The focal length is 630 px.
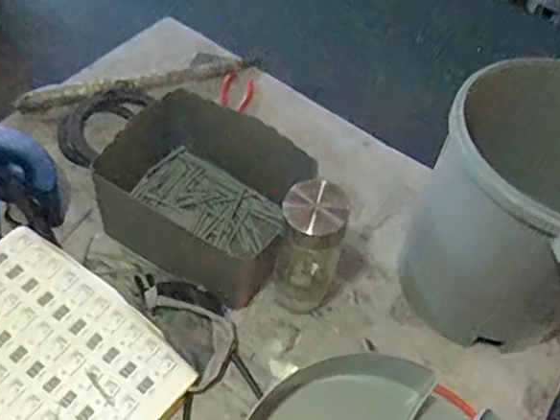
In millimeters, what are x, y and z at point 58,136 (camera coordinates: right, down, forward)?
(-311, -103, 871)

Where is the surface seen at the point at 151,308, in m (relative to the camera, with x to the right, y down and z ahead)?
(-0.148, 0.113, 0.719)

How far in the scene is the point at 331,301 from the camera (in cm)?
77.8

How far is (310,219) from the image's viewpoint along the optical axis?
0.627 metres

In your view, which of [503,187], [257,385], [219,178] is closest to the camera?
[503,187]

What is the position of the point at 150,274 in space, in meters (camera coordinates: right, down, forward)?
(-0.155, 0.077, 0.744)

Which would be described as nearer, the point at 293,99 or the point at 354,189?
the point at 354,189

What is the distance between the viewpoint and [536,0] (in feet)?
8.118

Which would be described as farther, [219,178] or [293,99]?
[293,99]

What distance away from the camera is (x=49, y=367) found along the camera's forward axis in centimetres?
64.2

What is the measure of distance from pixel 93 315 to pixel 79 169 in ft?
0.851

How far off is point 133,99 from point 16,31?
4.897 ft

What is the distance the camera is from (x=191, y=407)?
678 millimetres

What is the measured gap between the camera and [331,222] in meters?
0.612

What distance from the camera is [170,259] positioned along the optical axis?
739 mm

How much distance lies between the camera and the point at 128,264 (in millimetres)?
773

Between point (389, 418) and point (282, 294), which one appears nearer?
point (389, 418)

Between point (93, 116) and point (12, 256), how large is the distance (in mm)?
296

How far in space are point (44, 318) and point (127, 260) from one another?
0.454ft

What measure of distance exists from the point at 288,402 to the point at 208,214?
1.348 ft

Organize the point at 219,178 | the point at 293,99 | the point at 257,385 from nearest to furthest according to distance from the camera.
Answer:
1. the point at 257,385
2. the point at 219,178
3. the point at 293,99

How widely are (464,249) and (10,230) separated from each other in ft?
1.736

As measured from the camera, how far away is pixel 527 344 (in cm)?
76.3
